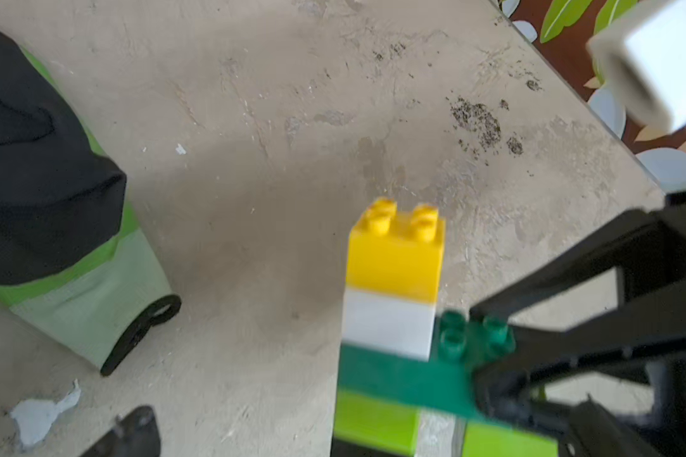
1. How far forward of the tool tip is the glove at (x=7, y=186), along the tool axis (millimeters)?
153 mm
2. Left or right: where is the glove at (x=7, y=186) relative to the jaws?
left
